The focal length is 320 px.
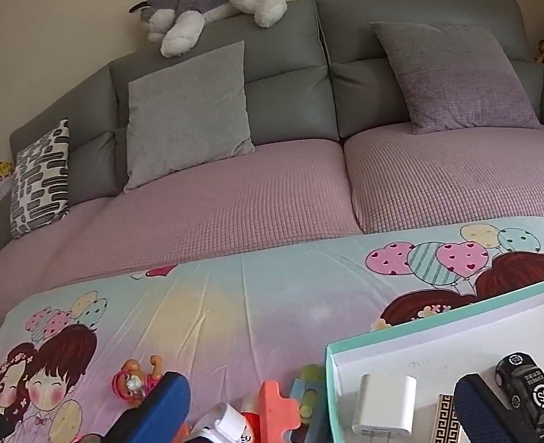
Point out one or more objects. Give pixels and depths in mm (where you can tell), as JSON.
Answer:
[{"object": "black toy car", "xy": [529, 393], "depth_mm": 138}, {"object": "orange block", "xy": [280, 424], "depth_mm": 194}, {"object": "plush husky", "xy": [215, 4]}, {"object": "smartwatch", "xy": [215, 437], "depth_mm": 177}, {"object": "white charger", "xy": [386, 406], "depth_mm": 176}, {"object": "red bottle", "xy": [249, 440], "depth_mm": 195}]

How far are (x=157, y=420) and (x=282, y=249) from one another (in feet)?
1.15

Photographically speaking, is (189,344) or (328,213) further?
(328,213)

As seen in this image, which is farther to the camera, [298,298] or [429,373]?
[298,298]

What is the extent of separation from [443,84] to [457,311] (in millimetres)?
694

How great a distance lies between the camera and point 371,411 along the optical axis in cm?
17.7

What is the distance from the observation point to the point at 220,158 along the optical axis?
842 millimetres

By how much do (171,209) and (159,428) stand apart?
607mm

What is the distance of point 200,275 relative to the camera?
1.381ft

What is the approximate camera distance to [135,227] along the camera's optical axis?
64.0 cm

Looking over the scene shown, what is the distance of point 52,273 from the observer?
620 millimetres

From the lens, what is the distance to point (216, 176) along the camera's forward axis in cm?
73.7

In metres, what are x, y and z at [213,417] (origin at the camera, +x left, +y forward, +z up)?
(0.049, 0.203, -0.142)

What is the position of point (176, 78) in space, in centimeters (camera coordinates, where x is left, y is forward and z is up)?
(29.8, 87.8, 44.3)

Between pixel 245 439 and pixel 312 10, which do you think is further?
pixel 312 10

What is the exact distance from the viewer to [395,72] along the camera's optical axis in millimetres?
772

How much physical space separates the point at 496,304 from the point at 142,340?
374 millimetres

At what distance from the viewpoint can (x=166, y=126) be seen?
0.85 metres
